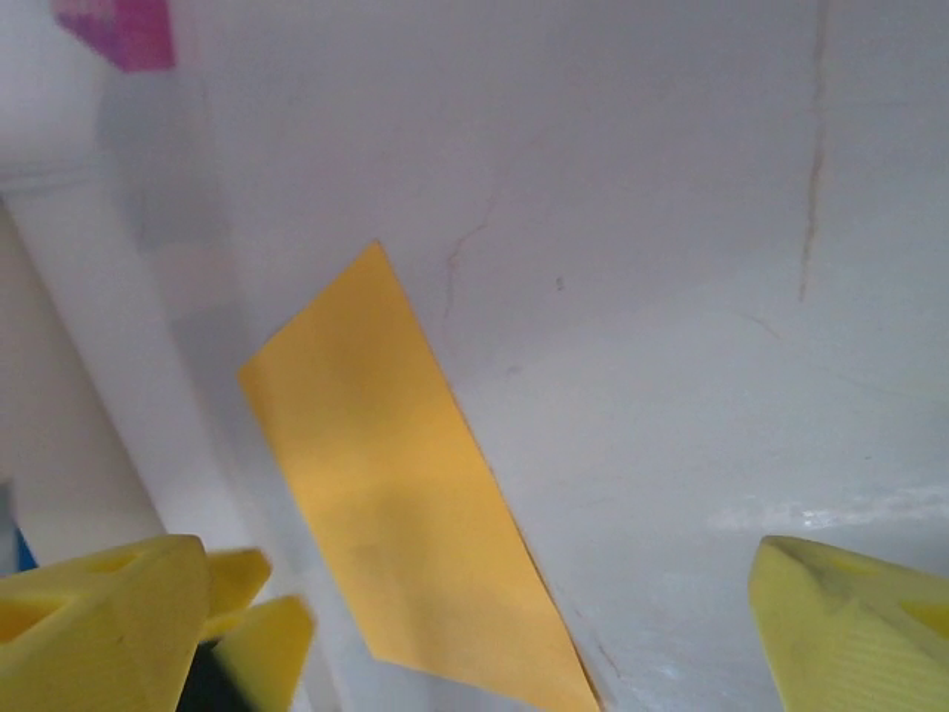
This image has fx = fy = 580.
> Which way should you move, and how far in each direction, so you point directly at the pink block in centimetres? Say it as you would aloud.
Seventeen centimetres left; nine centimetres up.
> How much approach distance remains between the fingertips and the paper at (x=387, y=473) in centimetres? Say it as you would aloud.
Fourteen centimetres.
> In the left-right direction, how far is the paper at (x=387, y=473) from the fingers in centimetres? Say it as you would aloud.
Four centimetres left.
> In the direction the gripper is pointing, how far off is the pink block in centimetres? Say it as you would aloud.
Twenty-four centimetres.
